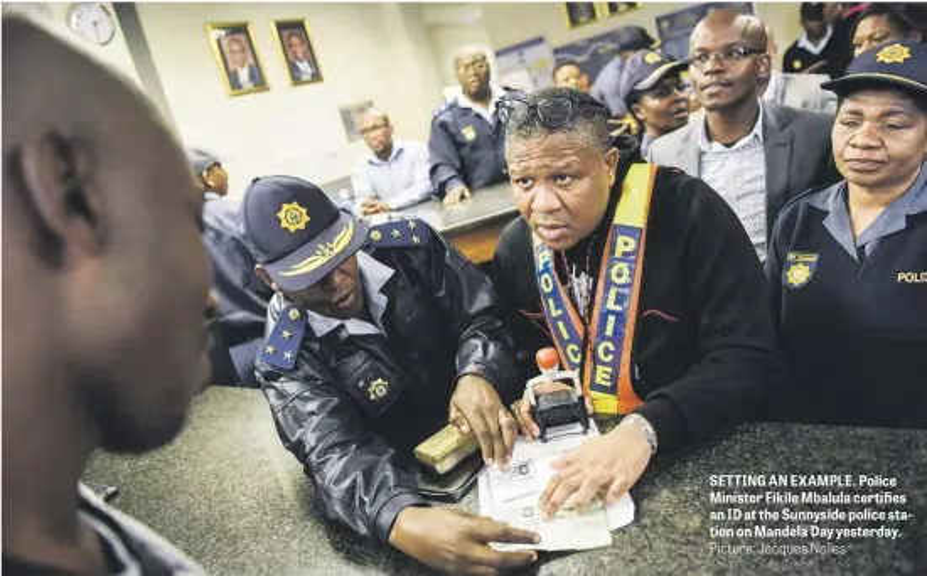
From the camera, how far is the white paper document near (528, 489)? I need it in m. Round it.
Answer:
1.0 meters
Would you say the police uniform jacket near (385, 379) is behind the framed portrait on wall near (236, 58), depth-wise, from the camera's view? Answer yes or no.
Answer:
No
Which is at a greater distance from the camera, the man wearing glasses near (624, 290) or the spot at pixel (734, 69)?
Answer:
The spot at pixel (734, 69)
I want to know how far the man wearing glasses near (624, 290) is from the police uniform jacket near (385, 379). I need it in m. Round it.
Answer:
0.4 meters
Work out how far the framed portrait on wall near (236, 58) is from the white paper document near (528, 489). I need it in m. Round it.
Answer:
3.6 meters
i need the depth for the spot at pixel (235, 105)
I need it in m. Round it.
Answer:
3.9 meters
